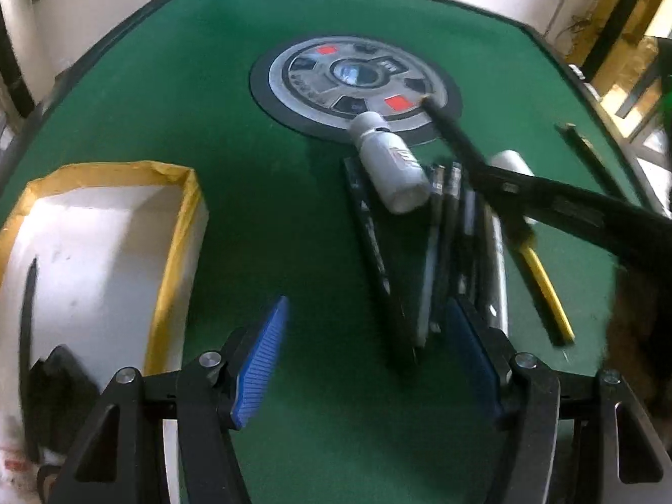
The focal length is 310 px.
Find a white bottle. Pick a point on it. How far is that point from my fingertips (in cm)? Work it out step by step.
Where the fingertips would meet: at (366, 296), depth: about 13.1 cm
White bottle: at (401, 182), depth: about 19.4 cm
Ahead = object depth - fingertip depth = 19.4 - 13.1 = 6.3 cm
Right of the fingertips: about 2.2 cm
Down from the fingertips: about -5.6 cm
Straight-line distance = sqrt(ahead^2 + right^2 + down^2) = sqrt(6.3^2 + 2.2^2 + (-5.6)^2) = 8.7 cm
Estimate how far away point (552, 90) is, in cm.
40.8
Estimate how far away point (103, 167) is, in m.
0.143
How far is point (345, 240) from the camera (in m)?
0.199
